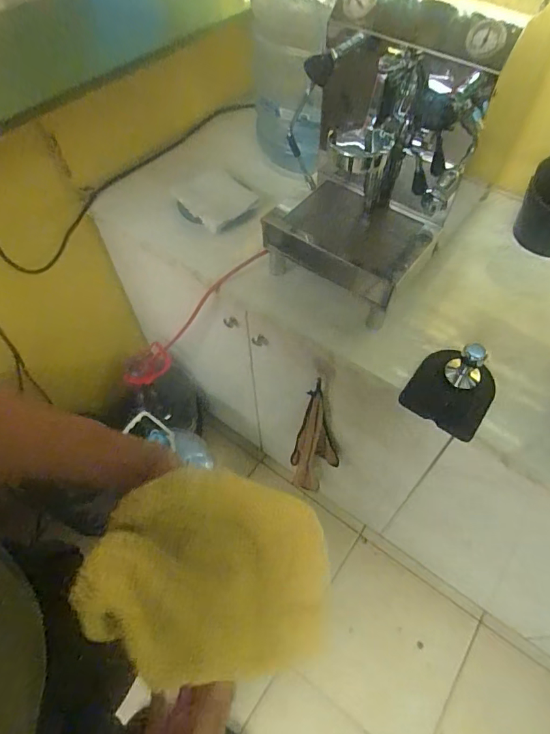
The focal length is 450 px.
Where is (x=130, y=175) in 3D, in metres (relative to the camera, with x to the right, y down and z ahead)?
(-0.334, -0.447, 1.044)

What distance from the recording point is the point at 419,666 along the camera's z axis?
1.27 metres

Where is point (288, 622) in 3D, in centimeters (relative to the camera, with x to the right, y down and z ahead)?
(1.4, 24.2, 43.7)

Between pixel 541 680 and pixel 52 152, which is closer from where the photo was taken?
pixel 52 152

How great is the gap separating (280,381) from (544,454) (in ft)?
1.91

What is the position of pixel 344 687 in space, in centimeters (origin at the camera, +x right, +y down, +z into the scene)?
(19.1, 87.1, 125.3)

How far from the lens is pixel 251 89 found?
1.03 meters

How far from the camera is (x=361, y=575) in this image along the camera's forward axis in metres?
1.43

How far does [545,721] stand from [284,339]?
4.392ft

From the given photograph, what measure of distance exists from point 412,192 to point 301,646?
0.69 meters

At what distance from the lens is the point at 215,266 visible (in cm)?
90.2

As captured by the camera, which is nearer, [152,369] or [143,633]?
[143,633]

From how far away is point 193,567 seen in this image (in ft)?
1.43

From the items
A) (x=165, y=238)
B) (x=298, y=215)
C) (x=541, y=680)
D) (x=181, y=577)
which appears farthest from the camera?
(x=541, y=680)

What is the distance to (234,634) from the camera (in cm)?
41.1

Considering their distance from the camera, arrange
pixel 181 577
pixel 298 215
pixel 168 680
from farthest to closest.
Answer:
pixel 298 215 → pixel 181 577 → pixel 168 680

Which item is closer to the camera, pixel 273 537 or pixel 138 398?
pixel 273 537

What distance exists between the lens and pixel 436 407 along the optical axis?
29.33 inches

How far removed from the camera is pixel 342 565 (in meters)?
1.38

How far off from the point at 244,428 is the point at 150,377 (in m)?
0.33

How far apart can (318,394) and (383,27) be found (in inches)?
25.40

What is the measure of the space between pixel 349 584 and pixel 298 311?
3.173 feet

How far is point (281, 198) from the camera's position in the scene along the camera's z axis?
3.504 feet
